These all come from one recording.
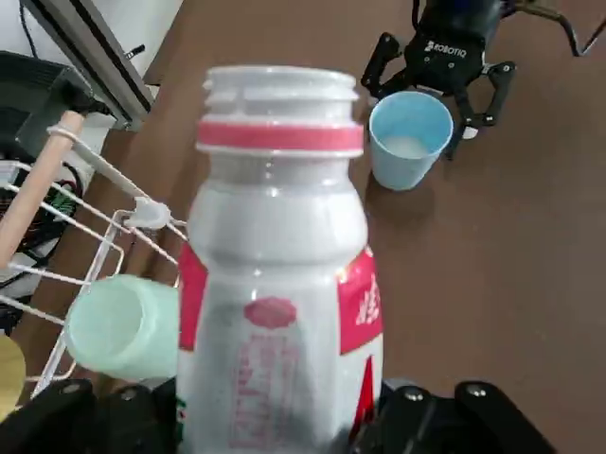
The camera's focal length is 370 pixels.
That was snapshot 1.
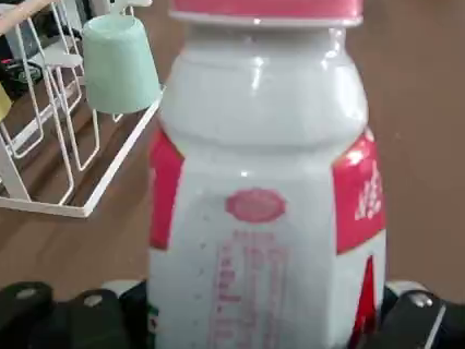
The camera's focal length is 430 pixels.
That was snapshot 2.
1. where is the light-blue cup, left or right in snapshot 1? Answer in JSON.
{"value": "right"}
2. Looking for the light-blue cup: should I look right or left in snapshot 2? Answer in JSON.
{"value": "left"}
